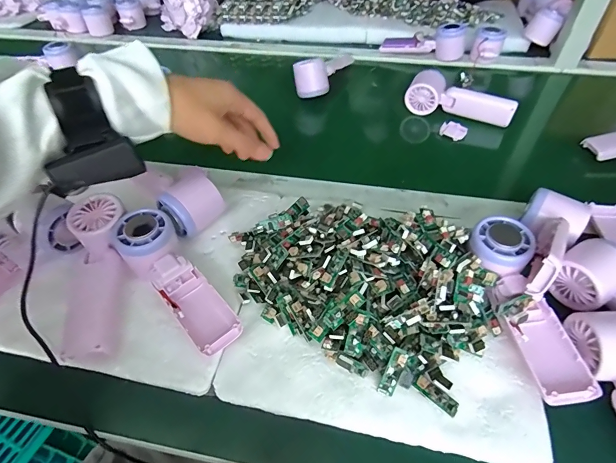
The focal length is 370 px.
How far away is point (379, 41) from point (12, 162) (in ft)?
2.371

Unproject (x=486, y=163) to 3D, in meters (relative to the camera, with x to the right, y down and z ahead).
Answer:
(0.408, -0.155, 0.841)

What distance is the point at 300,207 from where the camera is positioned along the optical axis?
0.406m

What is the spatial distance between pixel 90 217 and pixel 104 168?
0.085 metres

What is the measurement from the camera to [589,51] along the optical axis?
704 mm

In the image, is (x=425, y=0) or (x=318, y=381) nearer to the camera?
(x=318, y=381)

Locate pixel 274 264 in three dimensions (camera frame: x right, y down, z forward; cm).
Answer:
(-3.4, 3.3, 36.9)

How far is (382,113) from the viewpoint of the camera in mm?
916

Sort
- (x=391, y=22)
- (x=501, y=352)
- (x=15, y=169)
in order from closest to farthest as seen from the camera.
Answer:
1. (x=15, y=169)
2. (x=501, y=352)
3. (x=391, y=22)

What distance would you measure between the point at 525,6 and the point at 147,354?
101.3 centimetres

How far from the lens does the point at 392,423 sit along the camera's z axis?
29.6 centimetres

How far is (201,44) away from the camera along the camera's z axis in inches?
32.63

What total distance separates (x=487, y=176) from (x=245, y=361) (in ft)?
2.440

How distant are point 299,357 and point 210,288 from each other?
0.350 feet

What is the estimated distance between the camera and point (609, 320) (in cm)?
30.8

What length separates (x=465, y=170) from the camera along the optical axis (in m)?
0.856

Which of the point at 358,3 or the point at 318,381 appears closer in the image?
the point at 318,381

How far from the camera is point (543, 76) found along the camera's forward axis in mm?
731

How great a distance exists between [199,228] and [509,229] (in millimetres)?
319

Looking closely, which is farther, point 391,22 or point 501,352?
point 391,22

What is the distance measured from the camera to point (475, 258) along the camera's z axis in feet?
1.124

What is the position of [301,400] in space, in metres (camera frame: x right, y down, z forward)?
(-0.005, 0.140, 0.307)

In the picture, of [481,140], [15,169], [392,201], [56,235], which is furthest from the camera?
[481,140]
